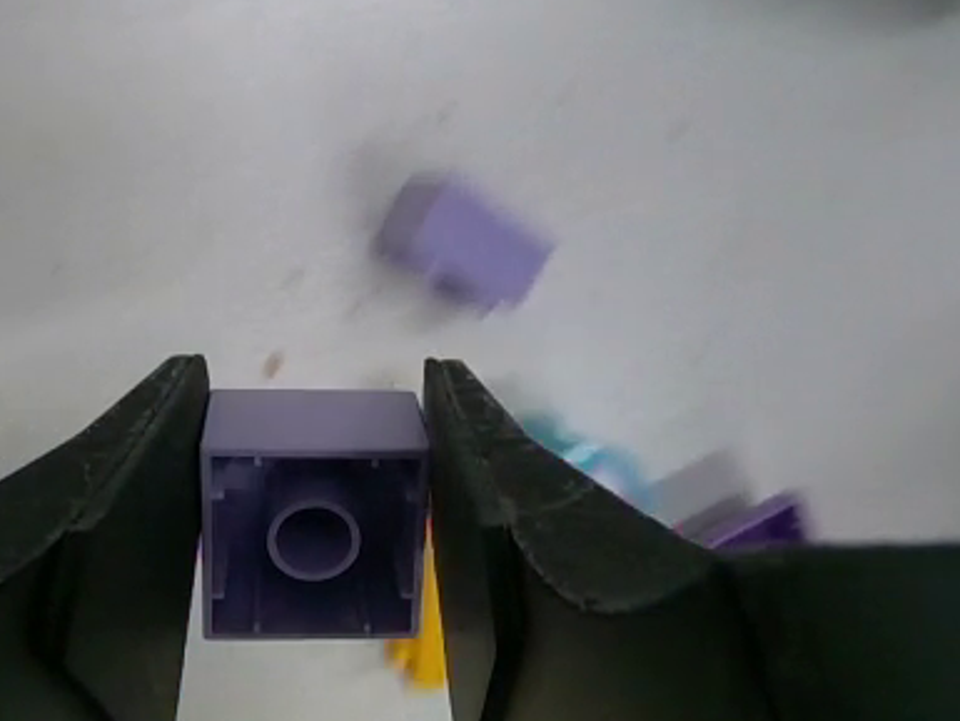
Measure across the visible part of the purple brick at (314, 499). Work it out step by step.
Real span ≈ 3.4 cm
Endpoints: (314, 390), (314, 637)
Apparent span = 637 - 390 = 247 px
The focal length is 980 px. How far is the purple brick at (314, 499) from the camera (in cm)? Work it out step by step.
Distance from the camera = focal length × real span / apparent span = 980 × 3.4 / 247 = 13.5 cm
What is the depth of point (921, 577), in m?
0.033
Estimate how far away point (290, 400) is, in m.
0.143
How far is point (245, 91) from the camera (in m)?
0.242
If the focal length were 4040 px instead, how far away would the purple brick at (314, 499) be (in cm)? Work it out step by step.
Distance from the camera = focal length × real span / apparent span = 4040 × 3.4 / 247 = 55.6 cm
